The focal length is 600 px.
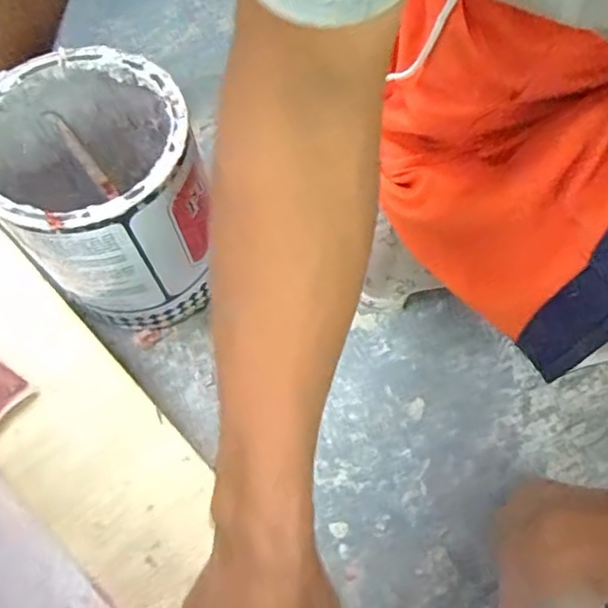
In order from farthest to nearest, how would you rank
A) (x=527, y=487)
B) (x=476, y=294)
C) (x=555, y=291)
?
(x=527, y=487), (x=476, y=294), (x=555, y=291)

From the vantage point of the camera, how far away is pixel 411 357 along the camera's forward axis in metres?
0.596

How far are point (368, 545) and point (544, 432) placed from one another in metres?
0.195

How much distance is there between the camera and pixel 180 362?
600mm

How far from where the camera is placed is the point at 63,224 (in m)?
0.427

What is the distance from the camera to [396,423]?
56.9 cm

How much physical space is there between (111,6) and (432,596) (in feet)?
2.656

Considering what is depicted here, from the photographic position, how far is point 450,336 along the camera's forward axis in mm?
602

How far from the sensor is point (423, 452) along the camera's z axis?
55.7 cm

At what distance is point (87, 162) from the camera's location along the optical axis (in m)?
0.543

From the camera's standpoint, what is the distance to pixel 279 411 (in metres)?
0.298

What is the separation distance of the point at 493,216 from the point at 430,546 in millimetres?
299

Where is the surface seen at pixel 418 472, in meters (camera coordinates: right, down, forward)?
(0.104, 0.151, 0.549)

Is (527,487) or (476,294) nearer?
(476,294)

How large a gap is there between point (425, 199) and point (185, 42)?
1.695 feet

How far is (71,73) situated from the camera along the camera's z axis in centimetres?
49.6

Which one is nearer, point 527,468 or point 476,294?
point 476,294

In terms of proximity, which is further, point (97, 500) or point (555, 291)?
point (97, 500)

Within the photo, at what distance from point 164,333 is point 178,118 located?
229 mm

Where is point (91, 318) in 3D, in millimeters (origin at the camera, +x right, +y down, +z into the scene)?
(-206, 13, 603)

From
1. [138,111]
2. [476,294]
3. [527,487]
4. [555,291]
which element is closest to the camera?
[555,291]

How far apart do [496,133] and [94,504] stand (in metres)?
0.423

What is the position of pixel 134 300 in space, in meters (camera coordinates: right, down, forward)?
(-0.150, -0.004, 0.546)
